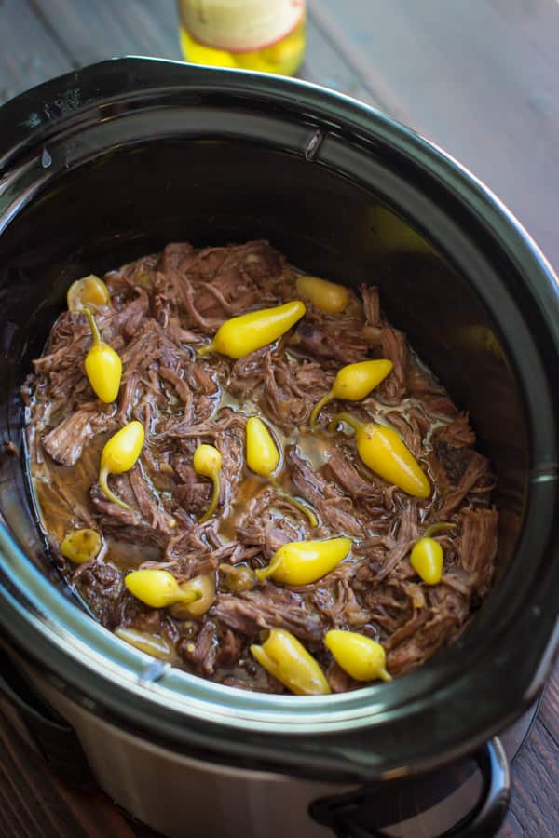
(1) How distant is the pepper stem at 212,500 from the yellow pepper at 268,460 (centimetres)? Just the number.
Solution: 3.4
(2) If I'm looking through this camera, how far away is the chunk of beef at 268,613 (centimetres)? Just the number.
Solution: 57.2
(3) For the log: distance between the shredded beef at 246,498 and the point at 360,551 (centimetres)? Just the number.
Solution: 6.1
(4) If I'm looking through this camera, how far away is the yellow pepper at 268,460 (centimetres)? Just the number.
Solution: 61.5
